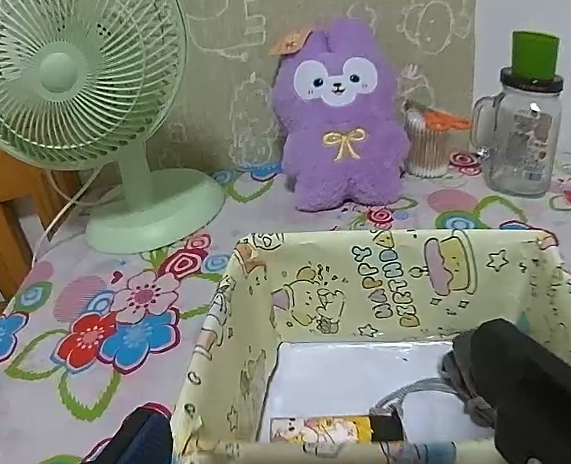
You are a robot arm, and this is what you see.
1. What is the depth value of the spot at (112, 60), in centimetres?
35.4 cm or so.
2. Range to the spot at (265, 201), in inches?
21.3 in or so.
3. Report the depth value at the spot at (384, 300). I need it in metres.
That's 0.294 m.
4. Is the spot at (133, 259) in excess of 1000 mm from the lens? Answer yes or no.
no
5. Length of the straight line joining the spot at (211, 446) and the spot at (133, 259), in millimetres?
Roughly 344 mm.
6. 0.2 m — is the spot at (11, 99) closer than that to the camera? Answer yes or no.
no
